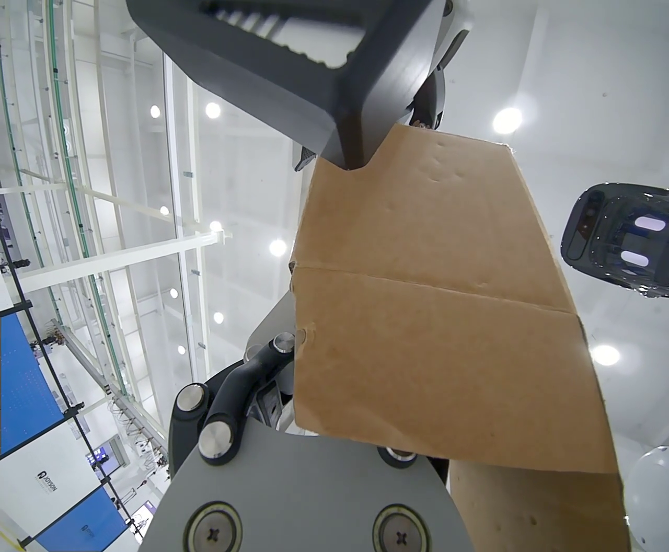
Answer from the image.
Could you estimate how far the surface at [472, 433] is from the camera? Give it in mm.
approximately 59 mm
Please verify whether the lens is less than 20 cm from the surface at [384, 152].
yes
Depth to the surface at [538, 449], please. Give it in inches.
approximately 2.2 in
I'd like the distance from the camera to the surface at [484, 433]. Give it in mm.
approximately 59 mm
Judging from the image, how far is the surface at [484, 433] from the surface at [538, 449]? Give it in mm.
approximately 15 mm
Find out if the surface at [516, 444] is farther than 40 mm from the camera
yes
